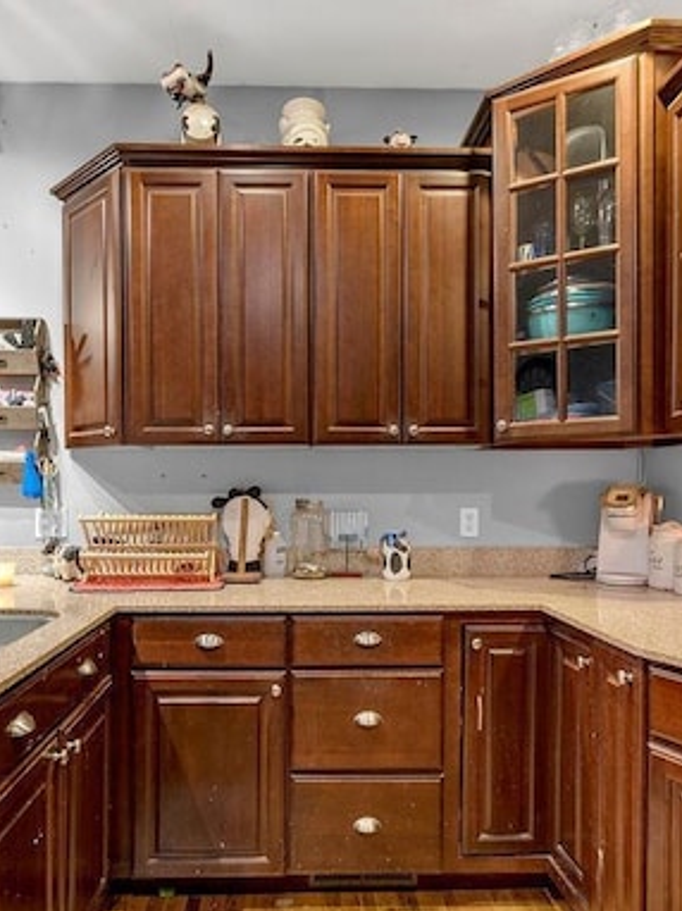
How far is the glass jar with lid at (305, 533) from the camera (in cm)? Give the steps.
Edges: (311, 498), (306, 578)
Actual span ≈ 30.9 cm
Apparent span = sqrt((311 - 306)^2 + (578 - 498)^2) = 80 px
Focal length ≈ 780 px
Distance = focal length * actual span / apparent span = 780 * 30.9 / 80 = 301.3 cm
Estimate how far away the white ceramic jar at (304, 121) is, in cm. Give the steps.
Edges: (278, 124), (329, 125)
Actual span ≈ 18.2 cm
Apparent span = sqrt((329 - 278)^2 + (125 - 124)^2) = 51 px
Distance = focal length * actual span / apparent span = 780 * 18.2 / 51 = 278.4 cm
